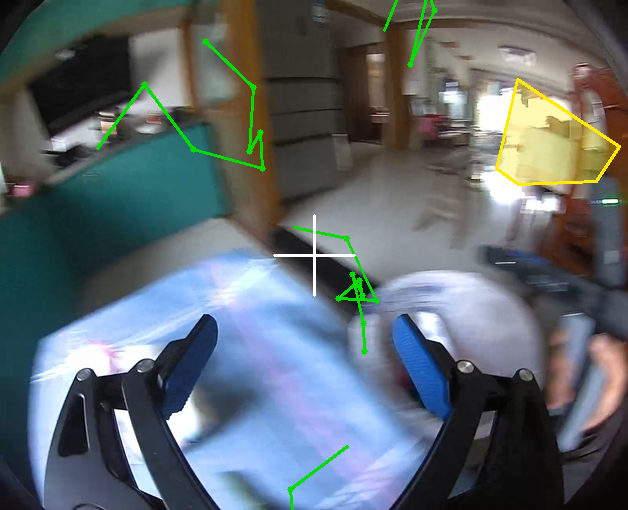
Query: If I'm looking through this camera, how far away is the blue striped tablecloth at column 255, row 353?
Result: 25.4 centimetres
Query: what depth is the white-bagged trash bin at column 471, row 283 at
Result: 32.4 centimetres
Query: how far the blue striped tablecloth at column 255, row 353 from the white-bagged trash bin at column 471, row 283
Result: 34.3 centimetres
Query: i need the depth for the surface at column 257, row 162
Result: 114.1 centimetres
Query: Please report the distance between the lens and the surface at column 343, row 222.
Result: 154.4 centimetres
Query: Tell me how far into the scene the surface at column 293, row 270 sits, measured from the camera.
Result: 115.5 centimetres
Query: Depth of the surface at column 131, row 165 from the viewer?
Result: 116.8 centimetres
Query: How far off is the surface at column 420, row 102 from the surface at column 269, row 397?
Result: 474.9 centimetres
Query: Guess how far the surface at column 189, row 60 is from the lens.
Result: 125.1 centimetres
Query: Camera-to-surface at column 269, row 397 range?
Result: 20.7 centimetres
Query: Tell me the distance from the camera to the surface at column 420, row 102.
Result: 336.3 centimetres
